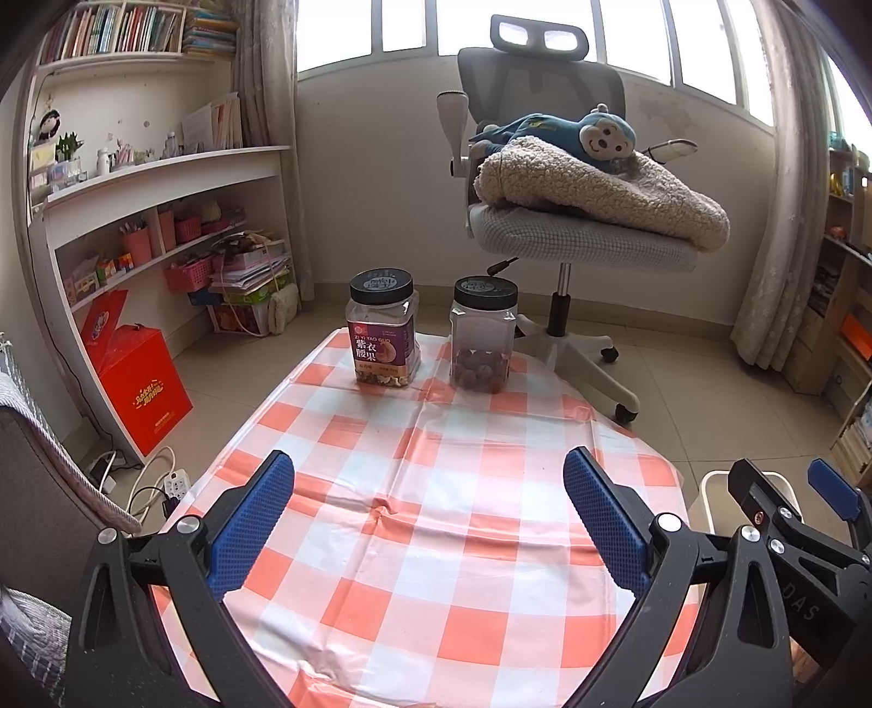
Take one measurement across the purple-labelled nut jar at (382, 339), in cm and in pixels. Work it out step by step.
Actual size ≈ 18.9 cm
Edges: (381, 268), (383, 385)
Size in the image = sqrt((383 - 381)^2 + (385 - 268)^2) = 117 px
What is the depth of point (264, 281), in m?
1.180
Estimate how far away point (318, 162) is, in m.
1.179
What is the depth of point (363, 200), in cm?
125.2
